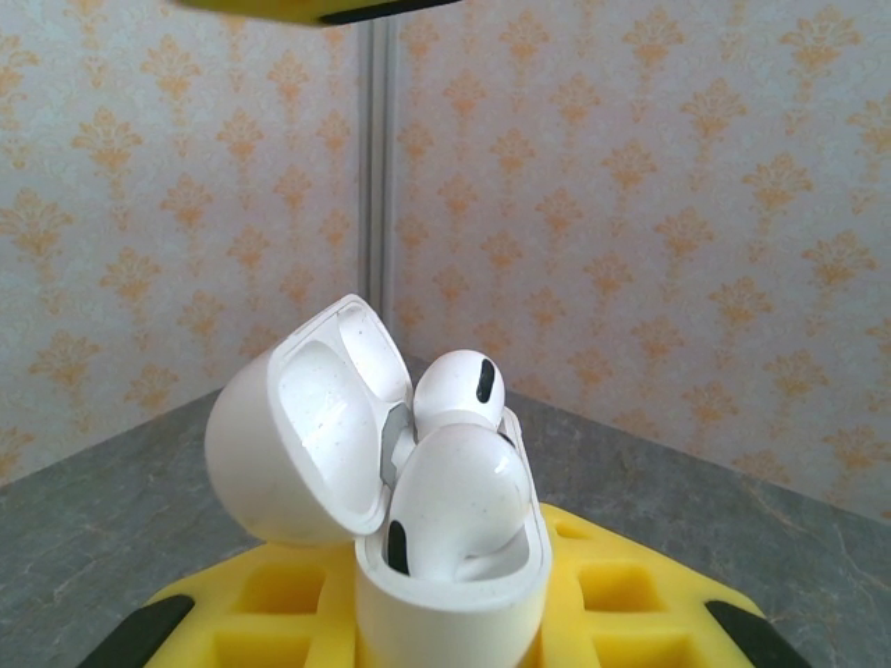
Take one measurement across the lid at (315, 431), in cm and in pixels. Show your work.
Actual span ≈ 2.2 cm
Endpoints: (260, 354), (380, 524)
Span in pixels = √((380 - 260)² + (524 - 354)²) = 208 px
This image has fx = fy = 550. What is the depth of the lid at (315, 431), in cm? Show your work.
Distance from the camera = focal length · actual span / span in pixels = 550 · 2.2 / 208 = 5.8 cm
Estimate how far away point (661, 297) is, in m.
0.617
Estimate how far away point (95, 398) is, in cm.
53.1
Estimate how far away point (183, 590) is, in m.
0.062
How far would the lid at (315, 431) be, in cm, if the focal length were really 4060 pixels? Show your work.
Distance from the camera = focal length · actual span / span in pixels = 4060 · 2.2 / 208 = 42.9 cm
